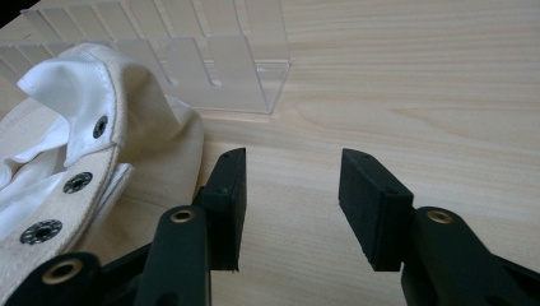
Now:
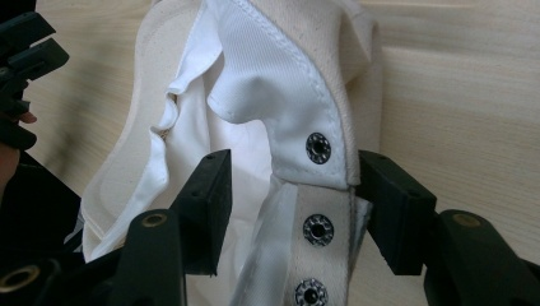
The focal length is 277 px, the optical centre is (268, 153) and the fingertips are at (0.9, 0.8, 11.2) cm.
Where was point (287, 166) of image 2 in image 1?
[76, 149]
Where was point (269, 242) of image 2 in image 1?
[24, 200]
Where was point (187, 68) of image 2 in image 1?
[44, 142]
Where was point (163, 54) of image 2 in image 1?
[25, 134]
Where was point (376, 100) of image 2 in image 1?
[193, 162]
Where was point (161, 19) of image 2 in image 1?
[35, 105]
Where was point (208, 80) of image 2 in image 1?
[60, 157]
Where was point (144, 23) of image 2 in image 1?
[15, 109]
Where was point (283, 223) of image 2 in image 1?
[47, 188]
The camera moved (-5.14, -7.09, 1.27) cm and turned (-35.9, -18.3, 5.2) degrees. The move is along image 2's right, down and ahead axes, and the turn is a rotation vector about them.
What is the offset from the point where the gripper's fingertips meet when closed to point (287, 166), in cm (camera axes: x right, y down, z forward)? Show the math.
Match in image 1: (76, 149)
Lens distortion: small
Without the rotation = (76, 149) rotated by (35.9, 18.3, -5.2) degrees = (157, -20)
Parallax in y = -20 − 166 = -186 px
Pixels from centre = -20 − 153 = -173 px
Depth = (focal length × move down − pixels from centre × move ahead) / parallax = (277 × (-7.09) − (-173) × 1.27) / (-186) = (-1963.93 − (-219.71)) / (-186) = -1744.22 / (-186) = 9.4 cm
Right of the camera = (x − centre x) × depth / focal length = (287 − 268) × 9.4 / 277 = 0.6 cm
Down from the camera = (y − centre y) × depth / focal length = (166 − 153) × 9.4 / 277 = 0.4 cm
From the fingertips = (right, down, depth) − fingertips = (0.6, 0.4, 9.4) − (0.9, 0.8, 11.2) = (-0.3, -0.4, -1.8) cm
Would the fingertips close on that exact spot? yes
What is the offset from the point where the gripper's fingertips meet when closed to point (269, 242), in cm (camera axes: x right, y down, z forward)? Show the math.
Match in image 1: (24, 200)
Lens distortion: small
Without the rotation = (24, 200) rotated by (35.9, 18.3, -5.2) degrees = (137, 40)
Parallax in y = 40 − 242 = -202 px
Pixels from centre = 40 − 153 = -113 px
Depth = (focal length × move down − pixels from centre × move ahead) / parallax = (277 × (-7.09) − (-113) × 1.27) / (-202) = (-1963.93 − (-143.51)) / (-202) = -1820.42 / (-202) = 9.0 cm
Right of the camera = (x − centre x) × depth / focal length = (269 − 268) × 9.0 / 277 = 0.0 cm
Down from the camera = (y − centre y) × depth / focal length = (242 − 153) × 9.0 / 277 = 2.9 cm
From the fingertips = (right, down, depth) − fingertips = (0.0, 2.9, 9.0) − (0.9, 0.8, 11.2) = (-0.9, 2.1, -2.2) cm
Would the fingertips close on that exact spot? maybe
